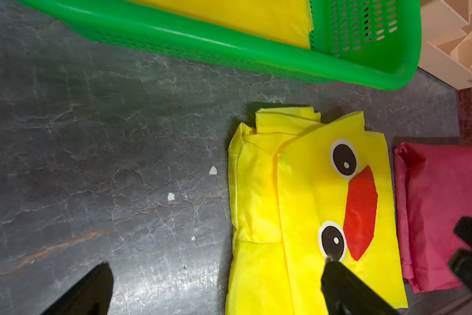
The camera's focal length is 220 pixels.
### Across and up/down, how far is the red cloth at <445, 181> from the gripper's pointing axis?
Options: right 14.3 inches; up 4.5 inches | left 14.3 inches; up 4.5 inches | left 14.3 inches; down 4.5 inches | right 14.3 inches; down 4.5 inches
right 14.3 inches; down 4.5 inches

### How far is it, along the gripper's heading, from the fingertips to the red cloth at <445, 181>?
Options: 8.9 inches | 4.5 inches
8.9 inches

